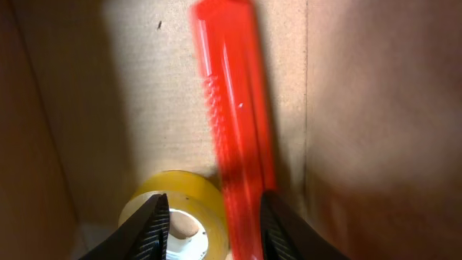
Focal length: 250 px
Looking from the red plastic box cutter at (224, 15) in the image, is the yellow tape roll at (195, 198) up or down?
down
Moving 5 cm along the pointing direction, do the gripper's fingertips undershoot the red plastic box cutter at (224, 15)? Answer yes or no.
no
